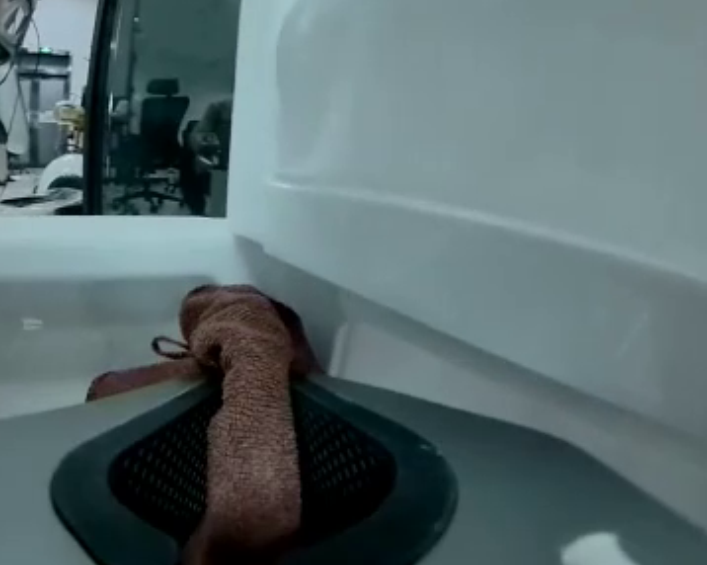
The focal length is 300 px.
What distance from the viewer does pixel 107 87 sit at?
0.387 metres

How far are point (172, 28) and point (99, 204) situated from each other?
16.68 inches

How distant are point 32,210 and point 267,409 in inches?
30.79

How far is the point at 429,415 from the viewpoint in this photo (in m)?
0.082

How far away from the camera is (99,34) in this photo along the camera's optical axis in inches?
12.66

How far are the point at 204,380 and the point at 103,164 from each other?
648 millimetres

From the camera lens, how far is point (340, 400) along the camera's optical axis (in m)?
0.090

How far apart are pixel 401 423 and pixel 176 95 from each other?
2.164 ft

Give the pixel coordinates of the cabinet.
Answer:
(411,352)

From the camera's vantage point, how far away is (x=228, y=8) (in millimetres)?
407

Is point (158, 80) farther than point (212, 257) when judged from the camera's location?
Yes

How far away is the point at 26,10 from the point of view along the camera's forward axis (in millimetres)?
364

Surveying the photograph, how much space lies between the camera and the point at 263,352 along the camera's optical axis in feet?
0.326

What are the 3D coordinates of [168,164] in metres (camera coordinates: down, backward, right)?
(-0.241, -0.502, -0.376)

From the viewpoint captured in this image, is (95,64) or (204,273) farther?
(95,64)

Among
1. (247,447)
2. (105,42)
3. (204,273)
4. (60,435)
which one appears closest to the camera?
(60,435)

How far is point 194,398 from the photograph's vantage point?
0.271ft

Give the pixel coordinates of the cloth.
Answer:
(237, 520)

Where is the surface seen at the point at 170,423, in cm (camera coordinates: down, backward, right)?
(4.0, -6.7, -4.5)
